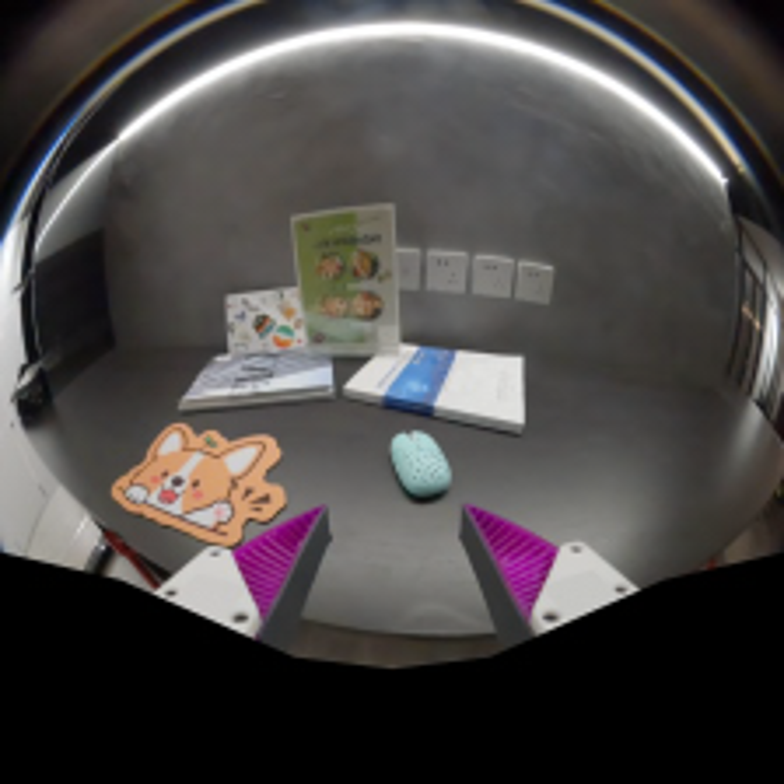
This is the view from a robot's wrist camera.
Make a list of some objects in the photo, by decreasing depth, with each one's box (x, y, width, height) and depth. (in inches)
white patterned card: [224, 287, 84, 67], 26.5 in
white wall socket: [396, 248, 24, 42], 24.5 in
white wall socket: [427, 248, 42, 46], 24.4 in
white wall socket: [472, 256, 42, 42], 24.1 in
white wall socket: [514, 262, 39, 42], 23.7 in
green menu sign: [290, 206, 109, 151], 23.0 in
white and blue book: [343, 343, 182, 91], 20.1 in
light blue computer mouse: [392, 430, 60, 67], 13.2 in
orange corgi mouse pad: [112, 424, 175, 122], 12.6 in

